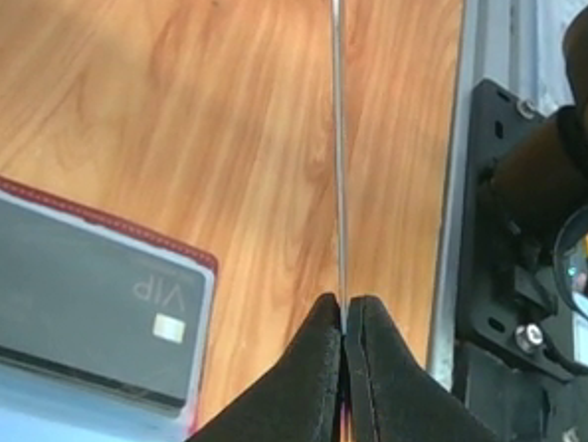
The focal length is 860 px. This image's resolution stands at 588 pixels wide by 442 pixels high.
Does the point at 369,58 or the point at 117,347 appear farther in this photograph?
the point at 369,58

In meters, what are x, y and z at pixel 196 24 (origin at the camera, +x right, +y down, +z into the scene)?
(-0.046, -0.096, 0.420)

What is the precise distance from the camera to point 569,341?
430mm

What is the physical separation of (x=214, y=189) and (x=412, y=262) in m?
0.11

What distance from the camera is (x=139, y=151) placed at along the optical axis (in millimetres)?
357

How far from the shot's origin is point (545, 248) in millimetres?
444

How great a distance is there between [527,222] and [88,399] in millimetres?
254

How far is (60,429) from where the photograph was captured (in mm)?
266

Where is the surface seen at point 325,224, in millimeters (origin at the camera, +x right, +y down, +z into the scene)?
(15, 2, 393)

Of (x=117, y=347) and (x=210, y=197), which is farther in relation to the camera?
(x=210, y=197)

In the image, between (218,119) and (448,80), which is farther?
(448,80)

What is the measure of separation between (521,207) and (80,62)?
0.749ft

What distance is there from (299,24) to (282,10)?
1.2 centimetres

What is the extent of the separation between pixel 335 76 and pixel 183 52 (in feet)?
0.29

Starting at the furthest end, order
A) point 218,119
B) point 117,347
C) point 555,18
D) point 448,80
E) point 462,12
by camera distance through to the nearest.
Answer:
point 555,18
point 462,12
point 448,80
point 218,119
point 117,347

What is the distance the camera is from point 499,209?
44.7cm

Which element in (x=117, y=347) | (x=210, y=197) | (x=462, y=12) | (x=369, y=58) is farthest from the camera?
(x=462, y=12)

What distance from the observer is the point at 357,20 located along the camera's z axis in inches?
19.66

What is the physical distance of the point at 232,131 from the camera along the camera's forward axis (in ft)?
1.29

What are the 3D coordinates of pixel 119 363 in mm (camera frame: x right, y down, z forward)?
(-56, 46, 286)

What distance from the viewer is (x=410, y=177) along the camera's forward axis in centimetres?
44.6

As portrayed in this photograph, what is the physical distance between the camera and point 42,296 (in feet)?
0.93

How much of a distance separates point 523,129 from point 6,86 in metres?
0.31
